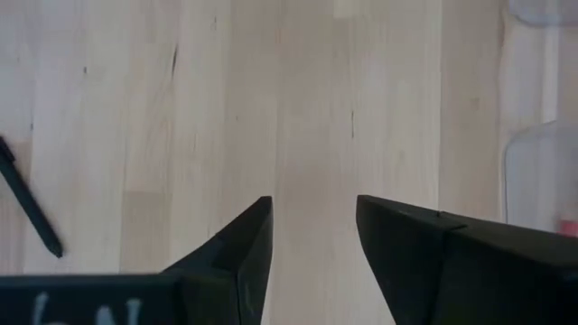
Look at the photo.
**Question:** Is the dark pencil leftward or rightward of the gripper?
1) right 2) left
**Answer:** 2

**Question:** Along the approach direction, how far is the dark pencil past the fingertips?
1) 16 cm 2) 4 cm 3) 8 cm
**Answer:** 1

